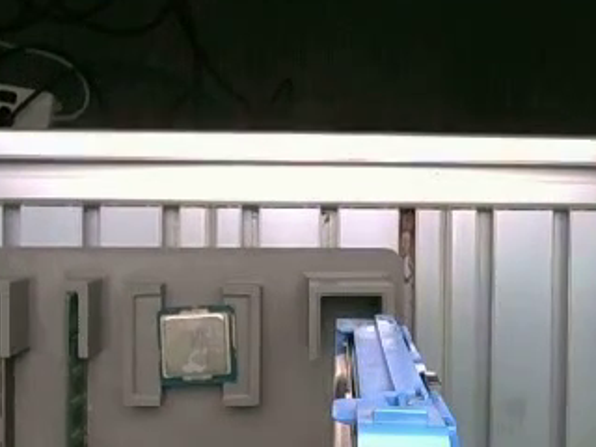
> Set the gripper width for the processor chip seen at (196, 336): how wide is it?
That'd be about 1.4in.
